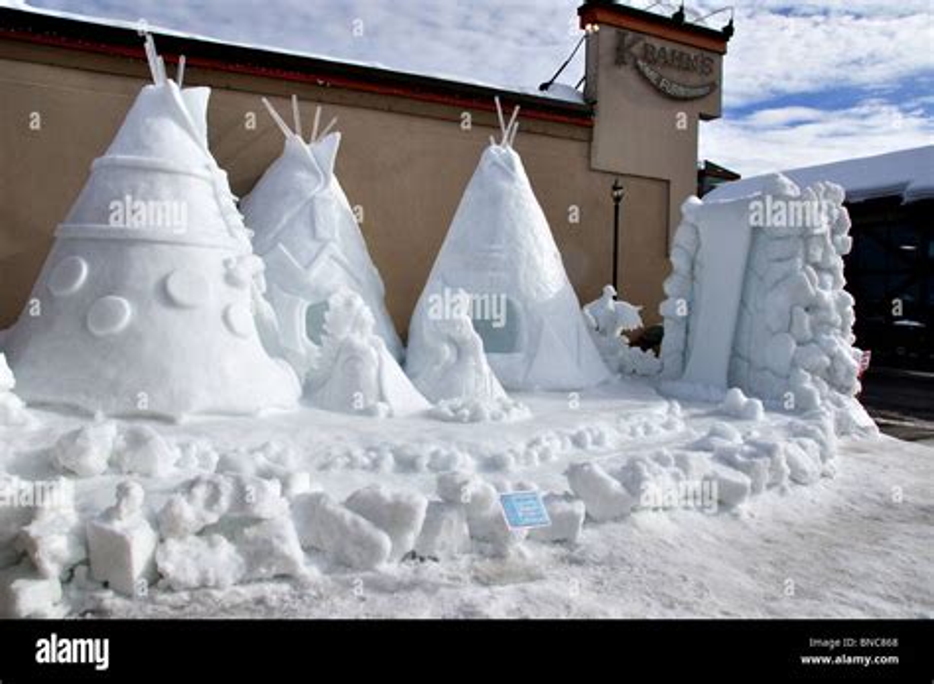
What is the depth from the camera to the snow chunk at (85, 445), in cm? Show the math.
Edge pixels: (53, 448), (114, 448)
True span parallel to the image plane ≈ 30.6 cm
Span in pixels = 114 - 53 = 61 px
Focal length ≈ 720 px
Distance from the camera = focal length · true span / span in pixels = 720 · 30.6 / 61 = 361.2 cm
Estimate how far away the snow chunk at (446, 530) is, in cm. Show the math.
Edge pixels: (442, 502), (442, 560)
True span parallel to the image plane ≈ 27.9 cm
Span in pixels = 560 - 502 = 58 px
Distance from the camera = focal length · true span / span in pixels = 720 · 27.9 / 58 = 346.3 cm
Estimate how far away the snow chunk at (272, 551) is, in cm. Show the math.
Edge pixels: (237, 547), (301, 547)
True span parallel to the image plane ≈ 27.7 cm
Span in pixels = 301 - 237 = 64 px
Distance from the camera = focal length · true span / span in pixels = 720 · 27.7 / 64 = 311.6 cm
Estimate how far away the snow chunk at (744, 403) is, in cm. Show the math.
Edge pixels: (723, 396), (762, 417)
True span parallel to the image plane ≈ 38.0 cm
Span in pixels = √((762 - 723)² + (417 - 396)²) = 44 px
Distance from the camera = focal length · true span / span in pixels = 720 · 38.0 / 44 = 621.8 cm
